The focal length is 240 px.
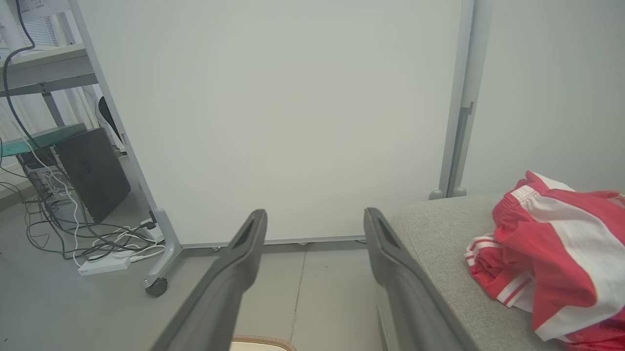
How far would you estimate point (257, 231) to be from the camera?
0.307ft

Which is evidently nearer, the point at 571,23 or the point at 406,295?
the point at 406,295

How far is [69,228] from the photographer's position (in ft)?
3.922

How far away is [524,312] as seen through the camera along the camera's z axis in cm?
24.0

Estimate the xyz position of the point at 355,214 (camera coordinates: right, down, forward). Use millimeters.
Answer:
(152, 133, 816)

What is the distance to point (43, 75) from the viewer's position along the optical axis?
2.417 ft

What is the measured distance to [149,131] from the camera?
71.8 cm

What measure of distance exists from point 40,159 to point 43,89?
1.447 ft

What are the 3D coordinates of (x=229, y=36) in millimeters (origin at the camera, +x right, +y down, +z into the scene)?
(-207, -354, 609)

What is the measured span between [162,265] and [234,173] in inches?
15.88

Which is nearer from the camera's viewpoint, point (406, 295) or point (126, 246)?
point (406, 295)

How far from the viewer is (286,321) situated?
0.644 meters

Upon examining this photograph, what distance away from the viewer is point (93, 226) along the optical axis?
125.9 centimetres

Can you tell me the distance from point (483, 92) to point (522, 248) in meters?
0.568

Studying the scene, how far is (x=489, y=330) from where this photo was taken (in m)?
0.239

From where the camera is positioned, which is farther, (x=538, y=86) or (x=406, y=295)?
(x=538, y=86)

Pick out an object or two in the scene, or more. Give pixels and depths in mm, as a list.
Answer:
- clothing (551, 243): 221 mm

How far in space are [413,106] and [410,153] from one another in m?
0.138
